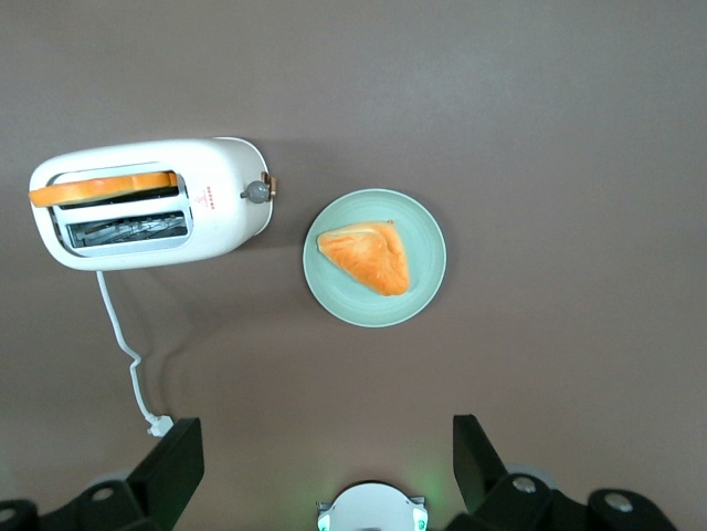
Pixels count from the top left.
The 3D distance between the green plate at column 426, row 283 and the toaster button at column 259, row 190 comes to 11.0 inches.
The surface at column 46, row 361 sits 26.1 inches from the camera.
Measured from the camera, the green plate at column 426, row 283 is 24.1 inches away.
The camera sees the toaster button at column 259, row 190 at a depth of 17.8 inches.
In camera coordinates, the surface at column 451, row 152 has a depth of 22.7 inches.
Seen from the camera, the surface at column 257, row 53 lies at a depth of 21.5 inches.
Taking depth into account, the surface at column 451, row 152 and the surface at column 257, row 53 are 11.2 inches apart.
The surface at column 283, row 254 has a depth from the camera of 24.2 inches.
